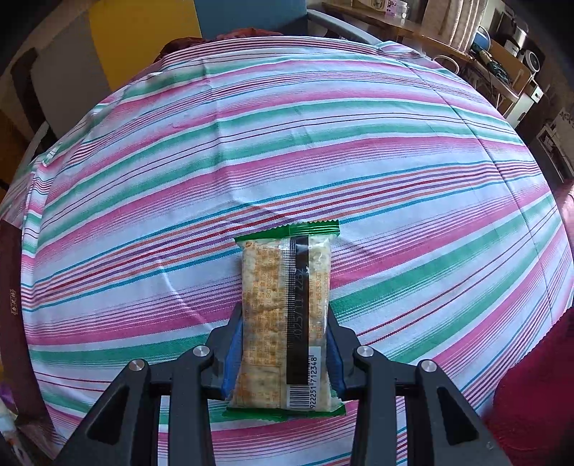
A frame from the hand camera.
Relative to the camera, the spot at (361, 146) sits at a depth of 16.7 centimetres.
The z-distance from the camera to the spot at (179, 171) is 16.3 centimetres.
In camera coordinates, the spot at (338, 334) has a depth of 8.8 centimetres.
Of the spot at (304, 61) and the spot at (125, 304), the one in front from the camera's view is the spot at (125, 304).
